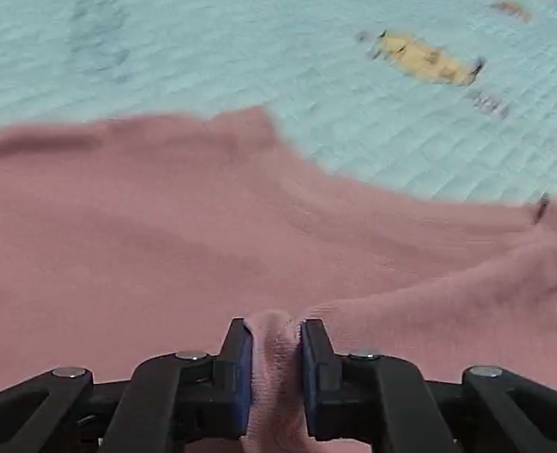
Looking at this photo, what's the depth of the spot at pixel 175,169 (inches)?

Somewhere near 9.3 inches.

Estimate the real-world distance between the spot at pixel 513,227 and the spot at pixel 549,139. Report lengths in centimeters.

Somewhere around 18.5 centimeters.

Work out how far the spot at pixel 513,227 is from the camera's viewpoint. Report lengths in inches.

Looks like 10.8 inches.

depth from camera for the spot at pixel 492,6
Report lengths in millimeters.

Estimated at 691 millimeters.

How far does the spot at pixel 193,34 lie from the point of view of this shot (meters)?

It's 0.359 meters away.

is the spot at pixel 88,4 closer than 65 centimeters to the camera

yes

